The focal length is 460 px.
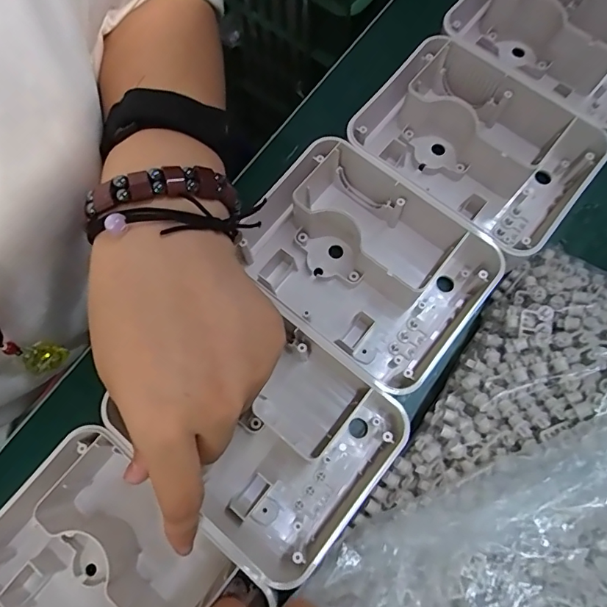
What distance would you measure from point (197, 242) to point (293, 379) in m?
0.114

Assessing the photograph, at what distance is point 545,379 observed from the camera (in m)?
0.213

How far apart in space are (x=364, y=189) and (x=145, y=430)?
187mm

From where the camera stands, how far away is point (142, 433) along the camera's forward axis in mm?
170

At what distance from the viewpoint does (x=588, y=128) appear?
263 millimetres

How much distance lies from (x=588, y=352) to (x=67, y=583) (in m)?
0.277

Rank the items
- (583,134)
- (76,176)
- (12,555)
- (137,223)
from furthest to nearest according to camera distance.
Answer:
(583,134), (12,555), (76,176), (137,223)

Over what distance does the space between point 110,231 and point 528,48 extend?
0.309 m

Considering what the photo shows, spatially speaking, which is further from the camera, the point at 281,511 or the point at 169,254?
the point at 281,511

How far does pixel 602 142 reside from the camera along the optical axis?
262 millimetres

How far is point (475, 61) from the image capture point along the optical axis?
0.892ft

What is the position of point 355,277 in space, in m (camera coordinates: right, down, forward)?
(0.030, -0.016, 0.269)

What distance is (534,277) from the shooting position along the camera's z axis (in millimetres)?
251

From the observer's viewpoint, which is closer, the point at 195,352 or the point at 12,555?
the point at 195,352

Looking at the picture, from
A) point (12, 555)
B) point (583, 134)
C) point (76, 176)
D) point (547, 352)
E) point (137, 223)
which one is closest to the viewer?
point (137, 223)

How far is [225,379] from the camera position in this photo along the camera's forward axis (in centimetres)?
17.9

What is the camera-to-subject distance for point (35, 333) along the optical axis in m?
0.221

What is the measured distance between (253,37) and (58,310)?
1.291 ft

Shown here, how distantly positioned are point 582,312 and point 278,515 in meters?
0.185

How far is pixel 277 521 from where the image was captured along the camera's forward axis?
243 millimetres

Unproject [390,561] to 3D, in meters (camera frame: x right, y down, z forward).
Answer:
(0.036, 0.106, 0.192)

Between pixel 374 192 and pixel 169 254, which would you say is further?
pixel 374 192

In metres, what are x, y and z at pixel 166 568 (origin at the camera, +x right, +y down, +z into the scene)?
(-0.069, 0.133, 0.235)
